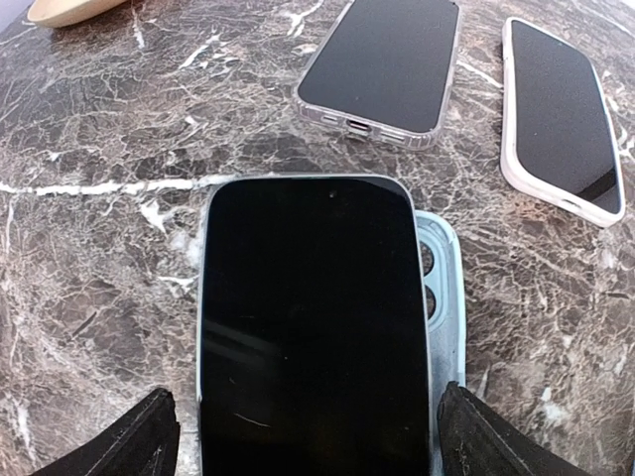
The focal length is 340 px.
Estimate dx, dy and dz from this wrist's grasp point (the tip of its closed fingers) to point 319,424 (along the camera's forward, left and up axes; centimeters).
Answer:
(0.1, -0.3, -0.5)

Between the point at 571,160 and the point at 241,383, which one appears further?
the point at 571,160

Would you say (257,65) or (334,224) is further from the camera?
(257,65)

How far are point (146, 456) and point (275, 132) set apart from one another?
14.1cm

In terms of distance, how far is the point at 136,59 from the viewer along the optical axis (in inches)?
7.66

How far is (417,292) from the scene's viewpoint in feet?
0.352

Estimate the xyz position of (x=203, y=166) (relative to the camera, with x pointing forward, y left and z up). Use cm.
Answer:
(15.1, 4.9, 3.4)

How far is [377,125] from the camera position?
14.3 centimetres

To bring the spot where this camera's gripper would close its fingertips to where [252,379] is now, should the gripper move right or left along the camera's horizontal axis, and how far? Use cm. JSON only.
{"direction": "left", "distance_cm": 1.8}

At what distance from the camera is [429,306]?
118 mm

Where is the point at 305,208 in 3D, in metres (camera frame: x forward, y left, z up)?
(0.119, 0.001, 0.011)

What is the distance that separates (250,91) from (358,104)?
60 mm

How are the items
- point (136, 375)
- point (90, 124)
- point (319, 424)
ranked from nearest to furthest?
point (319, 424) < point (136, 375) < point (90, 124)

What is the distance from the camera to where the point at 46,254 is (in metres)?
0.137

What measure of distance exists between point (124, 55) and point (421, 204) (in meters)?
0.226

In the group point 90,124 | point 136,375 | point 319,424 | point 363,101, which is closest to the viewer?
point 319,424

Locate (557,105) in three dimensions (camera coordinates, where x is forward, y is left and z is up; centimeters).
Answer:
(14.5, -13.9, 7.4)

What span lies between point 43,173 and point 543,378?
10.84 inches

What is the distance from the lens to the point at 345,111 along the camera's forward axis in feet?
0.483

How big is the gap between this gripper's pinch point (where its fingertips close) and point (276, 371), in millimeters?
16

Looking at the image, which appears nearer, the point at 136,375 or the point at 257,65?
the point at 136,375

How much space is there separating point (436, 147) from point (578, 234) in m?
0.084

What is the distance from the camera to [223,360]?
0.336 feet

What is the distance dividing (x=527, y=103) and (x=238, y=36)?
180 mm

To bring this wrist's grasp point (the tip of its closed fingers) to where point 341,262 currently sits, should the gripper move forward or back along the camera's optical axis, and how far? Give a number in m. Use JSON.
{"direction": "forward", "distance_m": 0.018}

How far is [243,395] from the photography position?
0.323ft

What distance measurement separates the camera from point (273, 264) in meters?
0.112
